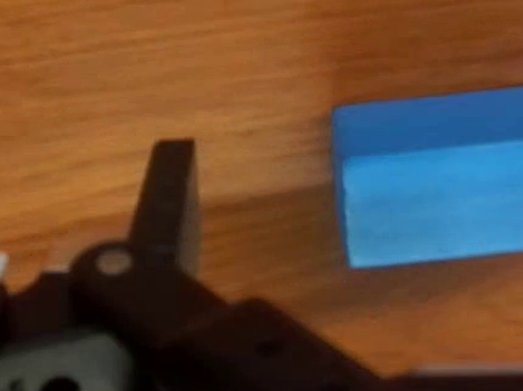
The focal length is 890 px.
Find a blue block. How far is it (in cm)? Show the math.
Pixel: (478, 173)
Endpoints: (471, 93), (488, 253)
Span in the image = √((488 − 471)² + (253 − 93)²) = 161 px
True span ≈ 3.7 cm
Distance = focal length × true span ÷ span in the image = 890 × 3.7 ÷ 161 = 20.5 cm
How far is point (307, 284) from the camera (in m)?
0.23
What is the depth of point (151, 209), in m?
0.13
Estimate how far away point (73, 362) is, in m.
0.11
